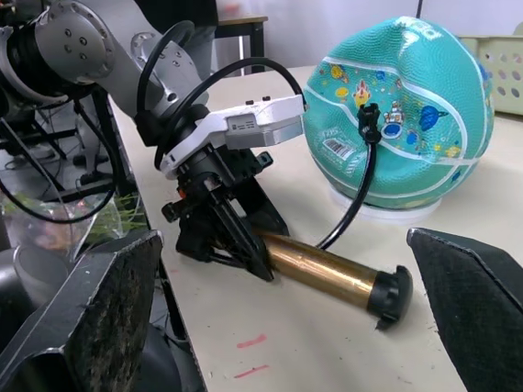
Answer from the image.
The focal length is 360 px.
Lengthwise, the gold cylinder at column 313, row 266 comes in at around 81 mm.
